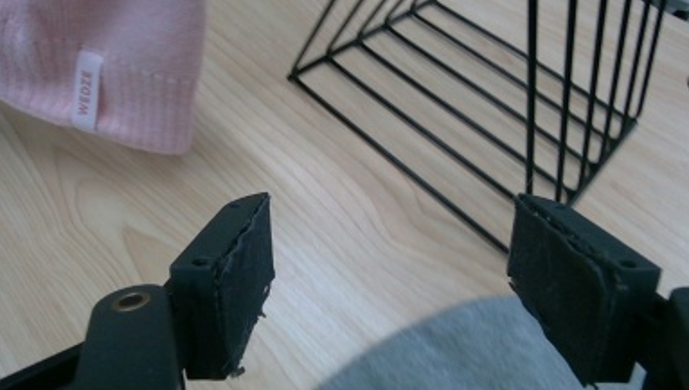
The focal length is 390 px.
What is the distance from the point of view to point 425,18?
0.322 m

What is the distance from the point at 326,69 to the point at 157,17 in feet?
0.402

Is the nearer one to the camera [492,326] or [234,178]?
[492,326]

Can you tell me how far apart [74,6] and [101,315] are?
181 millimetres

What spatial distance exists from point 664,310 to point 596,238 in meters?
0.015

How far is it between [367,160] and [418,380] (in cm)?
12.5

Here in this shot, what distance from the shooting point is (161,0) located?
0.181 meters

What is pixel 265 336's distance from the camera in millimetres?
179

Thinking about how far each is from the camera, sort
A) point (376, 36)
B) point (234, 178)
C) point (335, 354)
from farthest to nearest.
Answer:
point (376, 36) → point (234, 178) → point (335, 354)

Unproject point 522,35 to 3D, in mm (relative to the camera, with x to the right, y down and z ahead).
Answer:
(150, -134, 321)

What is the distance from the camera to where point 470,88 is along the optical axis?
279 mm

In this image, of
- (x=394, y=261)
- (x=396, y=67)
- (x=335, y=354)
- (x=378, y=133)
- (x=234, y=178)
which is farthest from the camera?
(x=396, y=67)

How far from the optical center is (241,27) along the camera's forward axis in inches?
11.77

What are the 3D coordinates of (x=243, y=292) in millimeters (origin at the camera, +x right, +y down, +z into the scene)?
(-20, 19, 77)

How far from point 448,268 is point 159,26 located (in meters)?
0.185

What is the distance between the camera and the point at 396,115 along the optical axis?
0.853 feet

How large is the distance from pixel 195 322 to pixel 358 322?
12.8 cm

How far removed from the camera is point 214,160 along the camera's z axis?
9.07 inches

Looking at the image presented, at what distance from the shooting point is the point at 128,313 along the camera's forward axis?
62mm

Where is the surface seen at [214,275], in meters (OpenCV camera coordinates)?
(-0.022, 0.014, 0.067)

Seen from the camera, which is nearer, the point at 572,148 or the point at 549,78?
the point at 572,148

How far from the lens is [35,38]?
0.187 metres
